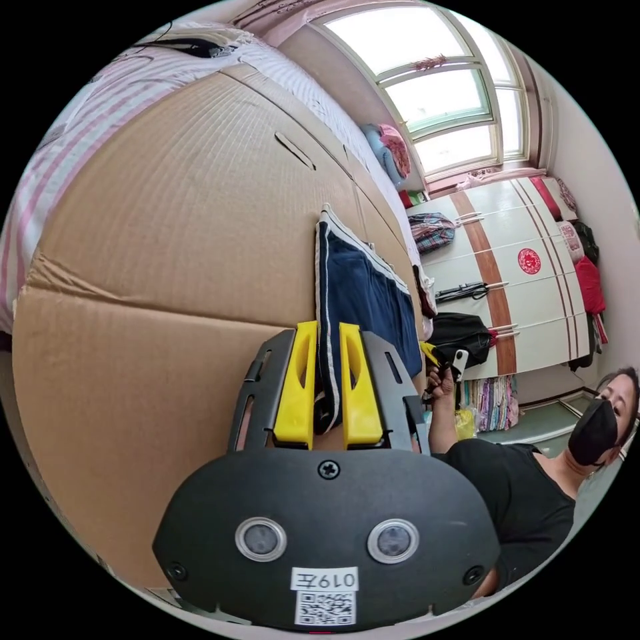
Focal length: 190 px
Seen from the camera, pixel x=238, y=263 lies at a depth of 177 mm.
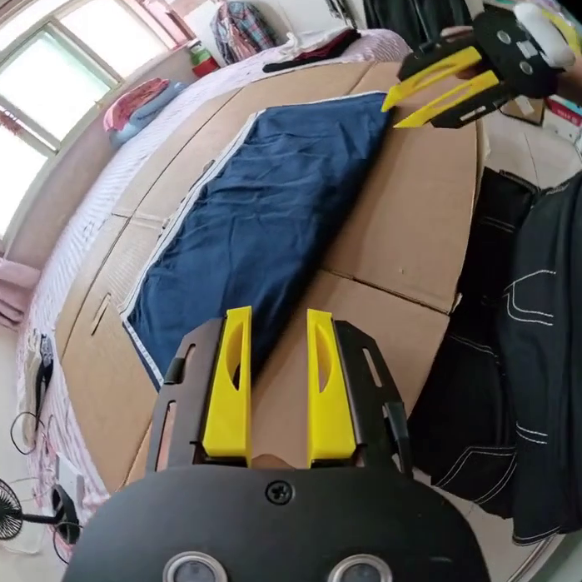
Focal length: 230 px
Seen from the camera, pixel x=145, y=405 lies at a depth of 347 mm.
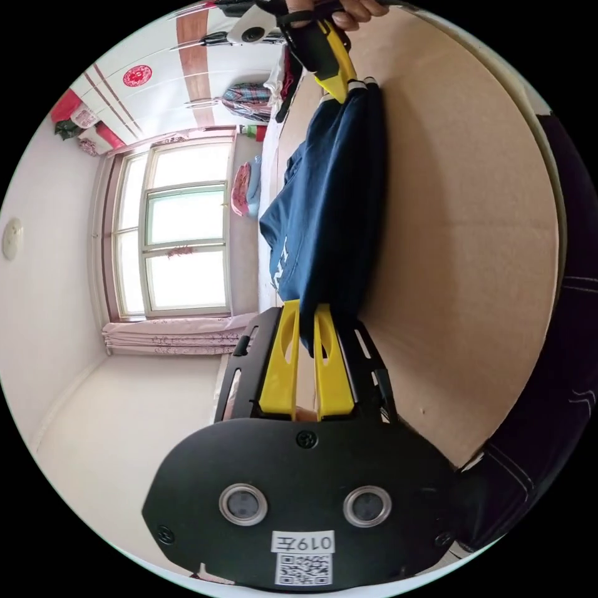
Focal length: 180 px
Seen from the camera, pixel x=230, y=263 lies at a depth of 2983 mm.
